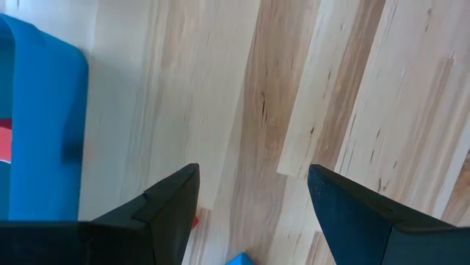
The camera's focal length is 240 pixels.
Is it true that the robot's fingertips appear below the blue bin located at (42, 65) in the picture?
yes
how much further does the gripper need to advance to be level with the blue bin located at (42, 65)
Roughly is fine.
69 mm
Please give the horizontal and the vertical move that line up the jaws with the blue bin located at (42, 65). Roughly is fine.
left by 141 mm / up by 45 mm
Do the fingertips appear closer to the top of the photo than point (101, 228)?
yes
